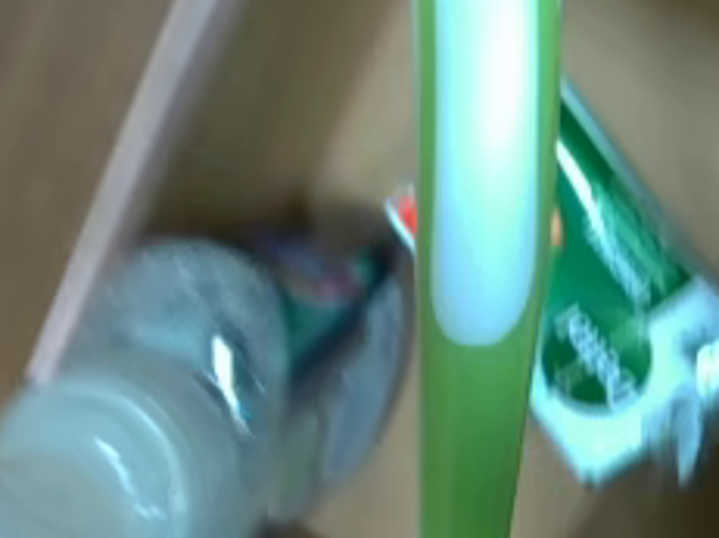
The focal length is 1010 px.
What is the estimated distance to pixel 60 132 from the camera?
326mm

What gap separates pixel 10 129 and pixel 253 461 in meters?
0.183

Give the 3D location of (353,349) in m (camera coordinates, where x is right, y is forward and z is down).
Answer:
(-0.001, 0.240, 0.019)

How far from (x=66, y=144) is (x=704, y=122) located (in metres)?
0.192

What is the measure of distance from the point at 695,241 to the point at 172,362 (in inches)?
5.60

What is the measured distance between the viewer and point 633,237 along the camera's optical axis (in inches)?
9.37

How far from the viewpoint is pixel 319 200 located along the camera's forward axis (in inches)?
11.64

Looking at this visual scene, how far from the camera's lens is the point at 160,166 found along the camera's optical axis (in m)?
0.214

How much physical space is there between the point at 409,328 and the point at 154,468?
11.7cm

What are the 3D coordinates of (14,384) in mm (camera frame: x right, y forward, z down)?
(-112, 345, 38)

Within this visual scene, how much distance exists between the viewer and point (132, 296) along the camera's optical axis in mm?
204

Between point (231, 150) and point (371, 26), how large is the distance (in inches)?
2.40

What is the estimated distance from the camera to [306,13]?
0.756 feet

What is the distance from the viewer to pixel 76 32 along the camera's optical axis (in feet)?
1.047

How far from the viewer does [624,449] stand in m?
0.246

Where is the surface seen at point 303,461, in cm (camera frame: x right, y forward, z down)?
(-1.1, 21.9, 4.2)

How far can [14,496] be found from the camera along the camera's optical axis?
156mm
